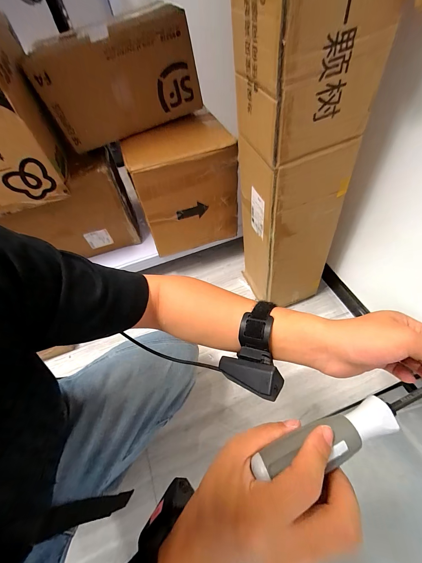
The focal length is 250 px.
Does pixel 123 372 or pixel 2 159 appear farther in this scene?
pixel 2 159

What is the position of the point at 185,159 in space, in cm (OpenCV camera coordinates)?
(-6.7, -32.0, 65.2)

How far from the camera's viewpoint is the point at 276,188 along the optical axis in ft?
1.65

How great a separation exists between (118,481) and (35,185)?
687mm

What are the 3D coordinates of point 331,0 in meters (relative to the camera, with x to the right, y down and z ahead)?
(0.177, -0.413, 0.366)

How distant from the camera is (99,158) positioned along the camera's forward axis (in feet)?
2.35

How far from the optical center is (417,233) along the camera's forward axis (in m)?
0.63

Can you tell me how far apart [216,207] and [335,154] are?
0.39 metres

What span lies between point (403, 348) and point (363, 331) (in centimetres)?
3.1

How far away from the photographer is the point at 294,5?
34.0cm

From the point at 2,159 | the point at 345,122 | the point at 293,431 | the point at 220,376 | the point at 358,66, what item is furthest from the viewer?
the point at 220,376

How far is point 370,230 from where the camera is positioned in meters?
0.73

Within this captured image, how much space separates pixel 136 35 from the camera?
581 millimetres

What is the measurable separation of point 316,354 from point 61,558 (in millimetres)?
475

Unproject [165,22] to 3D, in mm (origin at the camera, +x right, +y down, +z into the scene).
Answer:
(-108, -608, 587)

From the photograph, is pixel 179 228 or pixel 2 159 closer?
pixel 2 159

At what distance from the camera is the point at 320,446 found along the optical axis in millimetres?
165

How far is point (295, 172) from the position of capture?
492 mm

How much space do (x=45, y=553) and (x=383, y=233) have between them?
3.134 feet

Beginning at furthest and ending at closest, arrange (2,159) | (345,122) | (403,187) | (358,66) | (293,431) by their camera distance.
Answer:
(403,187) → (2,159) → (345,122) → (358,66) → (293,431)

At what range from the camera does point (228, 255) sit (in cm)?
111.9

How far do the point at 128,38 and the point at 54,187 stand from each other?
0.39 meters
